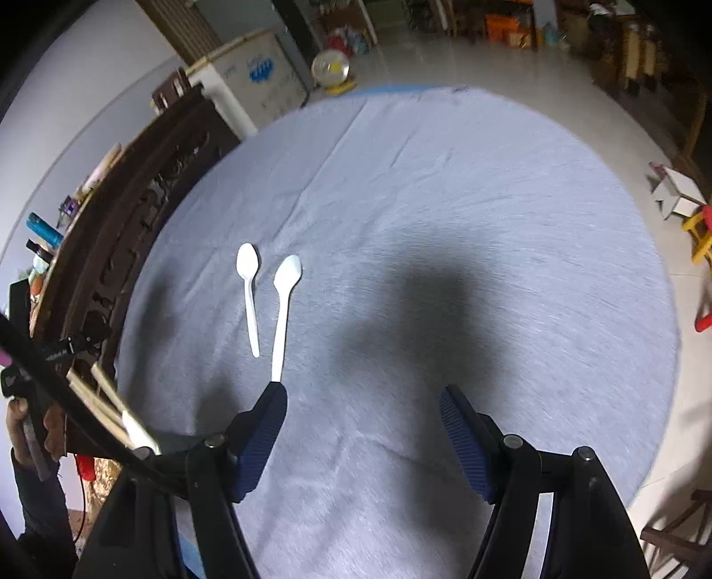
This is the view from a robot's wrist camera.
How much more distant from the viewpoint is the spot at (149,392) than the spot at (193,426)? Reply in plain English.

The spot at (149,392) sits deeper in the scene than the spot at (193,426), by 1.9 inches.

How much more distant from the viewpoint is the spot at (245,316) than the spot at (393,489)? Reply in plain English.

The spot at (245,316) sits deeper in the scene than the spot at (393,489), by 4.5 inches.

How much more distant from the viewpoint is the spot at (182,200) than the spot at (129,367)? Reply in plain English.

The spot at (182,200) sits deeper in the scene than the spot at (129,367), by 7.4 inches.

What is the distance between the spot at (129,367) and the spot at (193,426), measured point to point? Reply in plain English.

Measured point to point, the spot at (129,367) and the spot at (193,426) are 9.6 inches apart.

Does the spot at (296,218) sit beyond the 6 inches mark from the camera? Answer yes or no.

yes

